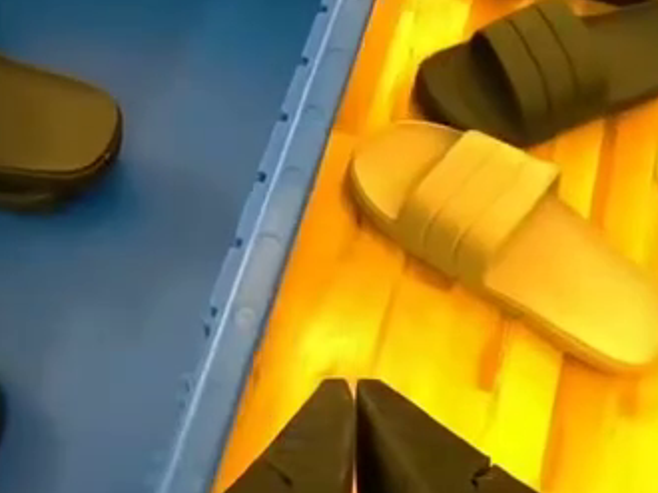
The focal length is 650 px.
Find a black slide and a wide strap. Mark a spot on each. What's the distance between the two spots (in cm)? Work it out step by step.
Black slide: pixel (551, 68), depth ~ 47.3 cm
Wide strap: pixel (471, 198), depth ~ 43.2 cm
Gap in the image plane ~ 12.4 cm
Depth gap = 47.3 - 43.2 = 4.1 cm
Straight-line distance = sqrt(gap in the image plane**2 + depth gap**2) = sqrt(12.4**2 + 4.1**2) = 13.1 cm
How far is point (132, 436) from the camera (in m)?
0.428
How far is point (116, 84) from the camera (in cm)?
50.8
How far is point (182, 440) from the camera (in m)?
0.245
